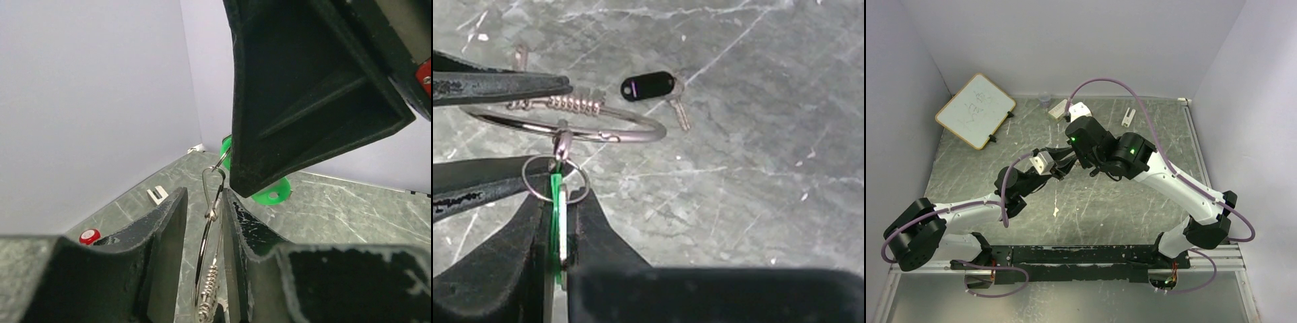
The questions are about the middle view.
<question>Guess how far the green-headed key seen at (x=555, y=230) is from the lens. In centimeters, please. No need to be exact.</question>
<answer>Depth: 11 cm.</answer>
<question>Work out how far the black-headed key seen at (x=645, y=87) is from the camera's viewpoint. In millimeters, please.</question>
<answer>Its depth is about 459 mm.</answer>
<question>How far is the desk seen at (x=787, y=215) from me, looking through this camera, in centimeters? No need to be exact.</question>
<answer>Estimated at 50 cm.</answer>
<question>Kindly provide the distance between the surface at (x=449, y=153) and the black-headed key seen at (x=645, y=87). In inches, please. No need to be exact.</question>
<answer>Close to 7 in.</answer>
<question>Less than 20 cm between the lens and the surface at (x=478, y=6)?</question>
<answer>no</answer>
